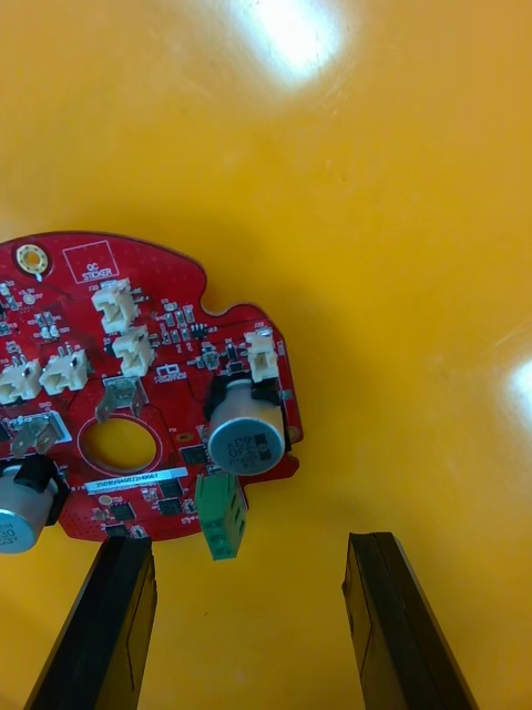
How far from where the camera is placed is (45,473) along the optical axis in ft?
0.348

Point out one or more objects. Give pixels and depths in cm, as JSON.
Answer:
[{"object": "round red circuit board", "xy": [133, 388], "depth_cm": 9.7}]

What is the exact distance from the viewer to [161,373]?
3.84 inches

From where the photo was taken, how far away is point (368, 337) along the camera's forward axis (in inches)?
4.21

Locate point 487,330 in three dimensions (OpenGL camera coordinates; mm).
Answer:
(57, 3, -106)

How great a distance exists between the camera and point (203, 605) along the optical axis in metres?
0.139

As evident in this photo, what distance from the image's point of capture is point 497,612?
0.452ft

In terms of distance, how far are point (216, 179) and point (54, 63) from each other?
3.9 centimetres

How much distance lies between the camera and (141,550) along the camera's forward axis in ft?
0.308

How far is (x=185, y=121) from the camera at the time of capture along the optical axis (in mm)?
91

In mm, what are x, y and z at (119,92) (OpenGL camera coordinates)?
(-28, 52, -89)

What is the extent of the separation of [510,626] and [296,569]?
74 millimetres

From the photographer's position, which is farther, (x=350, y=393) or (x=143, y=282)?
(x=350, y=393)

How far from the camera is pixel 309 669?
148 millimetres

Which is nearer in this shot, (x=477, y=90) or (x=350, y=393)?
(x=477, y=90)

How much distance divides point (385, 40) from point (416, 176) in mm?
27

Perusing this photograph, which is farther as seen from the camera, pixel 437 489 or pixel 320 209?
pixel 437 489

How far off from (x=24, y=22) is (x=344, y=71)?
6.4 cm
